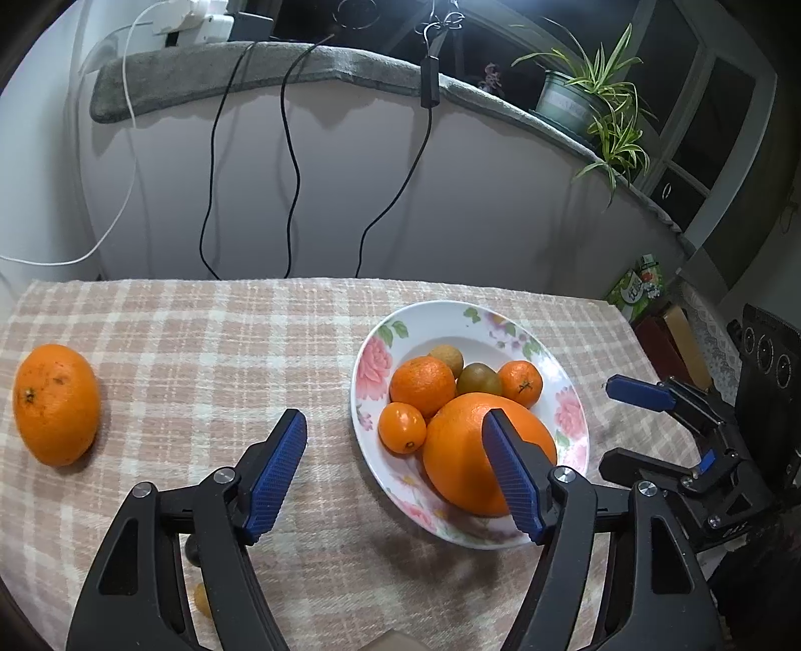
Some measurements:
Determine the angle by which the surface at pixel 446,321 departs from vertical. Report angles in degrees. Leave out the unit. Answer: 58
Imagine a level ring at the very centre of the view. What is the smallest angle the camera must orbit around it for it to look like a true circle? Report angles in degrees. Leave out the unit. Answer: 45
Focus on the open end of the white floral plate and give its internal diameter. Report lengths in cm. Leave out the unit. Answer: 17
